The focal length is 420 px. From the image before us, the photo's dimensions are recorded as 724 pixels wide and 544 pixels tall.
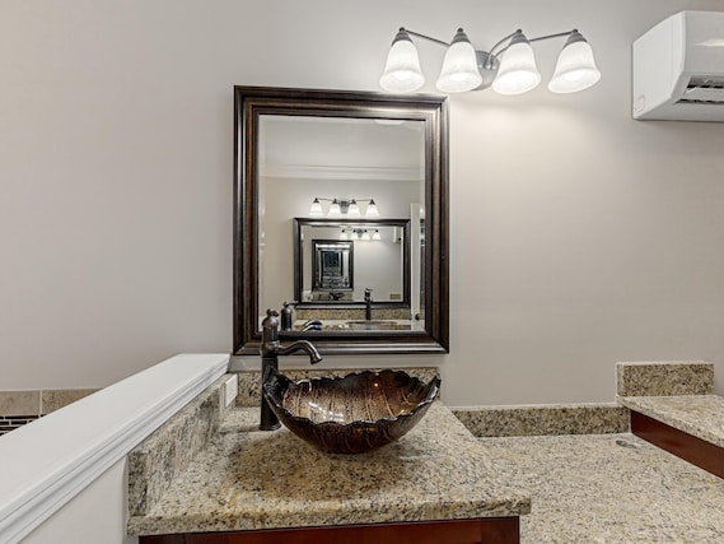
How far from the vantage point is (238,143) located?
56.6 inches

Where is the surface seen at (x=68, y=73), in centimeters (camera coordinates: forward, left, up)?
(139, 98, 66)

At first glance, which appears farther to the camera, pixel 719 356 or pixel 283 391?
pixel 719 356

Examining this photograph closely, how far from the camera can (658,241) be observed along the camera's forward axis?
1598 millimetres

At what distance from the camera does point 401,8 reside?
59.8 inches

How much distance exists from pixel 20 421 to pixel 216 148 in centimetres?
109

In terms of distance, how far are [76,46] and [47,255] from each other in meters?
0.70

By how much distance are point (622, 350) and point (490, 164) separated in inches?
33.8

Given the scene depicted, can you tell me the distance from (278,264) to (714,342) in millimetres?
1679

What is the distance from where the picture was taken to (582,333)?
1572 millimetres

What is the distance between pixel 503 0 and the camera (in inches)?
61.3

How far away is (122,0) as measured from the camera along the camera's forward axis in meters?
1.41

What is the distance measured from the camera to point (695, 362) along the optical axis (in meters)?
1.59

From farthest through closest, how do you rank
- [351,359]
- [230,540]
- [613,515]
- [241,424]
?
[351,359], [241,424], [613,515], [230,540]

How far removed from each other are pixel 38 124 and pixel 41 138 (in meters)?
0.05

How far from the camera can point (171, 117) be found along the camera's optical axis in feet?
4.69

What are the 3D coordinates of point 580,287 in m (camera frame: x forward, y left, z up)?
(1.57, -0.82, -0.06)

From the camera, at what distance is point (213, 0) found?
1.44m

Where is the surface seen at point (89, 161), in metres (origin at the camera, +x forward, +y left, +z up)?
(1.39, 0.91, 0.37)

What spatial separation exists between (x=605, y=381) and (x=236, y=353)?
4.46ft

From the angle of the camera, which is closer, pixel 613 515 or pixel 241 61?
pixel 613 515

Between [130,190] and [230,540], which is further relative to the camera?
[130,190]

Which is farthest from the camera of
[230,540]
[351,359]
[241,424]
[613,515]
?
[351,359]
